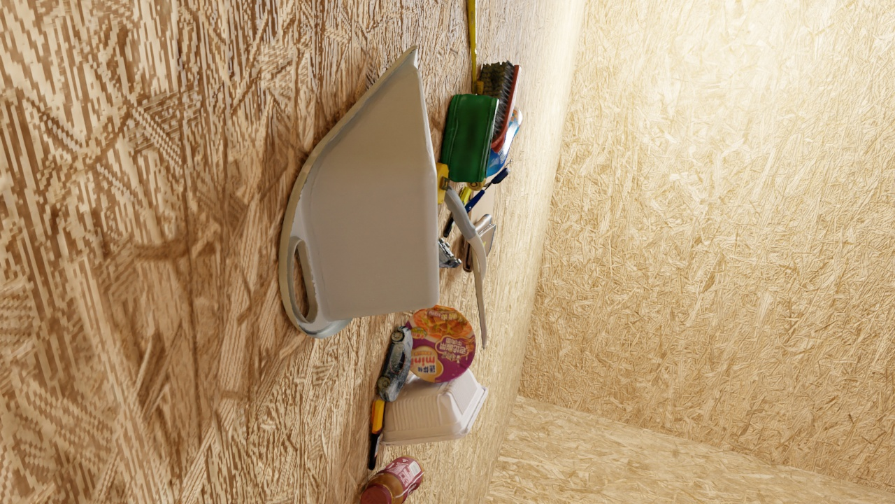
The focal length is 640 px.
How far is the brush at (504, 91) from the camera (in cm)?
106.0
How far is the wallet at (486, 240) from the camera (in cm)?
123.4
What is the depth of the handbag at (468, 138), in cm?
96.4
